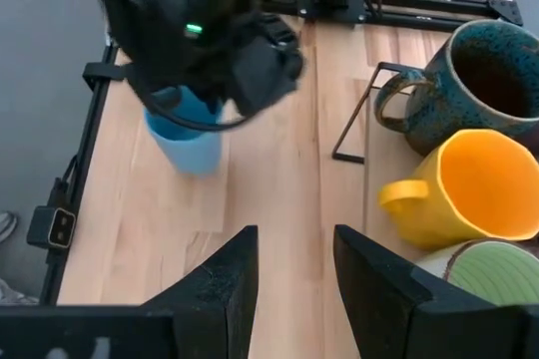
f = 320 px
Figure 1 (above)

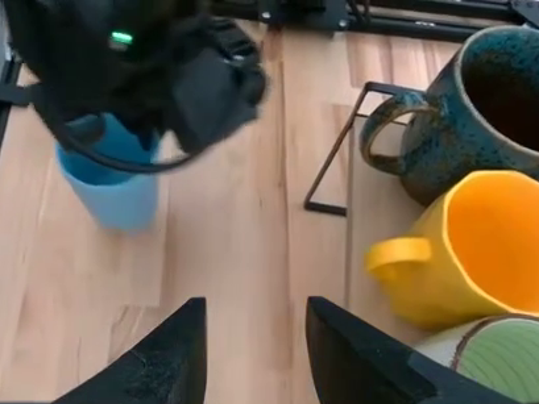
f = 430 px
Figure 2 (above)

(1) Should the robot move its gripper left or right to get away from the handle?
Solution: left
